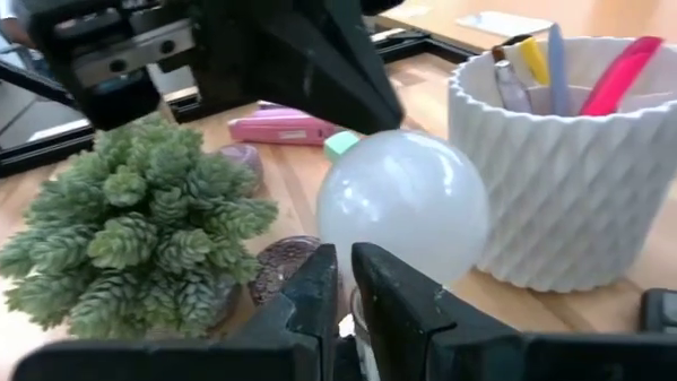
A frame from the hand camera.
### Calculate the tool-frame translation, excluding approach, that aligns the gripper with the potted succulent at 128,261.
3.6 inches left, 0.9 inches down

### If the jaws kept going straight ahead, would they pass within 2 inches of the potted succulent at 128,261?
no

